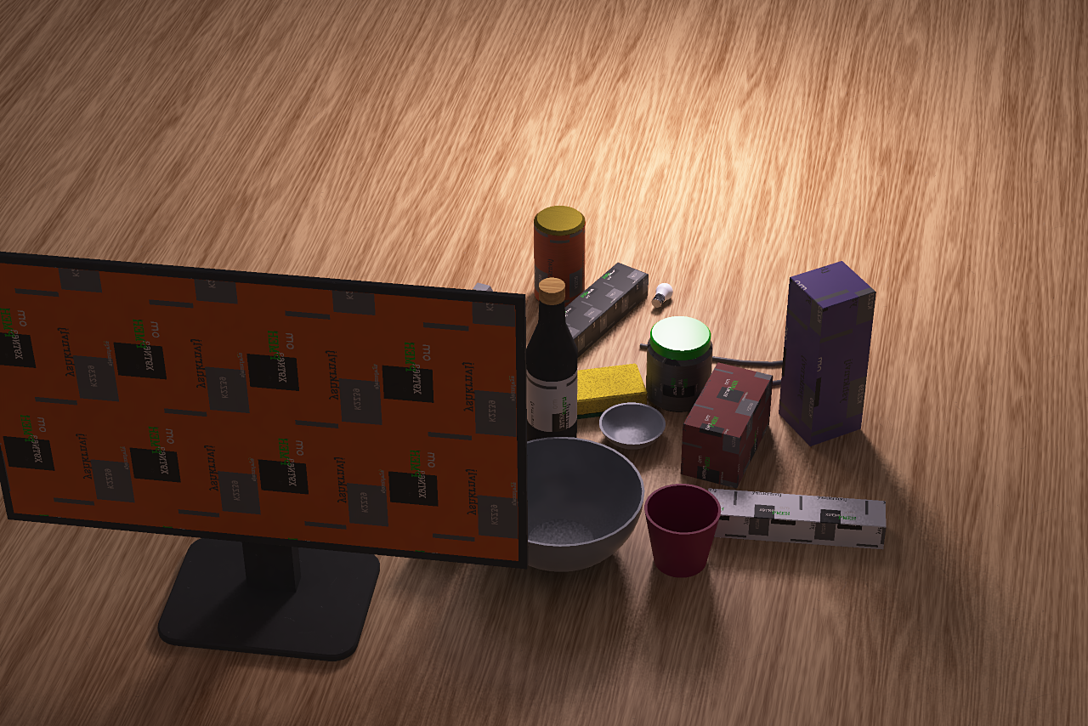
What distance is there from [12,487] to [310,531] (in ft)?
1.08

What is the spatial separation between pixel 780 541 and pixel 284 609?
1.853ft

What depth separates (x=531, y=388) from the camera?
8.317 ft

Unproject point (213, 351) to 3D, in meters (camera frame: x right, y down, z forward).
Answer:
(-0.332, -0.012, 2.183)

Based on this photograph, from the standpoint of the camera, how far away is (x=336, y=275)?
113.52 inches

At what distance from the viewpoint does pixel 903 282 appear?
9.409 ft

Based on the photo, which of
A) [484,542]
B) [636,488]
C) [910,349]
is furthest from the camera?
[910,349]

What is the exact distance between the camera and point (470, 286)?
2864mm

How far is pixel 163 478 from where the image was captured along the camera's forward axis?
2298mm

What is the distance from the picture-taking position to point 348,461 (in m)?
2.25

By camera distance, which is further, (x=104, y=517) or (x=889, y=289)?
(x=889, y=289)

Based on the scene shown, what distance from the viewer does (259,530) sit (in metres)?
2.32

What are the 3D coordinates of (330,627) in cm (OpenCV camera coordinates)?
(-23.1, 28.6, 234.3)

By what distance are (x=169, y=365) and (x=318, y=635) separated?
34.8 centimetres

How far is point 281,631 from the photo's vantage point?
233.9 cm

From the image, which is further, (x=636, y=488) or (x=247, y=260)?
(x=247, y=260)

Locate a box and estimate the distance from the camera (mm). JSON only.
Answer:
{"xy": [826, 352], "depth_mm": 2518}

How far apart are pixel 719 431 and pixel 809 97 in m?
0.91
